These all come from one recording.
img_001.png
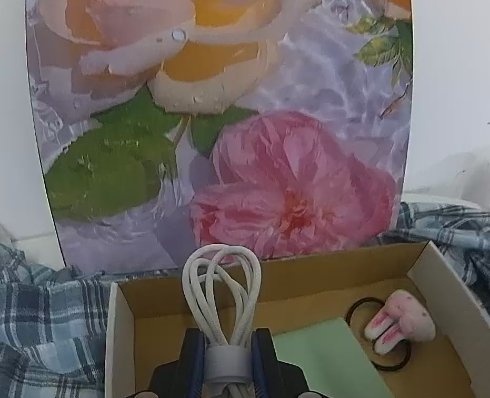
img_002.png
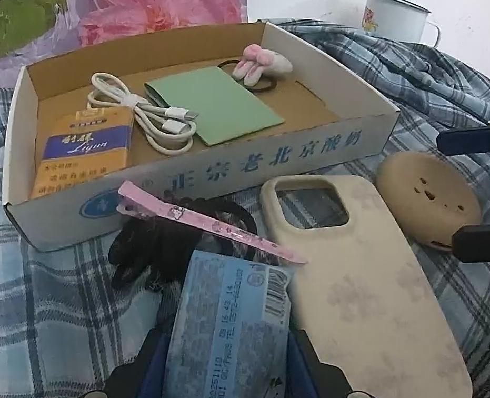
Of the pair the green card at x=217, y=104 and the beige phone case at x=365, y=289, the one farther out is the green card.
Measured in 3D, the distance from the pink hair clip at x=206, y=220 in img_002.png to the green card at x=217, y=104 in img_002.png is 12.9 centimeters.
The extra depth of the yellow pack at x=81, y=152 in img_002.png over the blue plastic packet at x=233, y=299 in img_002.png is 6.1 centimeters.
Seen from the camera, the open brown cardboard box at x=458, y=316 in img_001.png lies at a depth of 19.5 centimeters.
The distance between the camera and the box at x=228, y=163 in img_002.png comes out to 16.0 centimeters.
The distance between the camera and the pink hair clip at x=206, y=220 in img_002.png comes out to 13.8 centimeters.
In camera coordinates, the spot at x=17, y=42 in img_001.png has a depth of 19.1 centimeters.
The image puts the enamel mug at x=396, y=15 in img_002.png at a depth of 38.6 centimeters.
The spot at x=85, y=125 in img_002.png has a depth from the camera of 18.8 centimeters.
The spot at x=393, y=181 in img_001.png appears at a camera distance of 26.9 centimeters.
